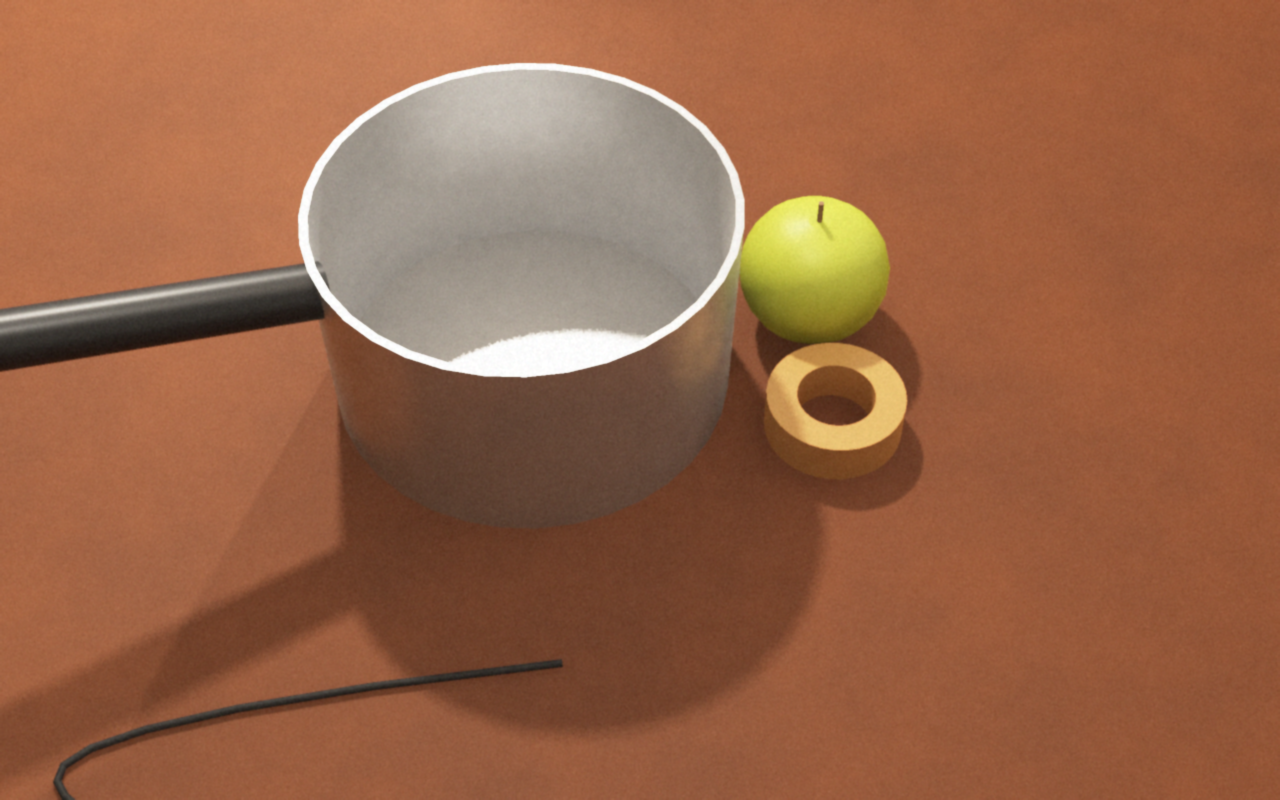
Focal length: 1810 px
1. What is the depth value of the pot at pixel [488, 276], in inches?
roughly 31.2 in
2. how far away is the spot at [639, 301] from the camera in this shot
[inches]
roughly 30.9 in
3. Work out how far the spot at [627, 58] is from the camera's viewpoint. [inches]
roughly 35.2 in
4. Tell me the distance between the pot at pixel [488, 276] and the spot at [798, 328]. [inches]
roughly 5.6 in
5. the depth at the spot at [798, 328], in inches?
roughly 29.3 in
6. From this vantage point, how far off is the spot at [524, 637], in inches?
roughly 26.7 in
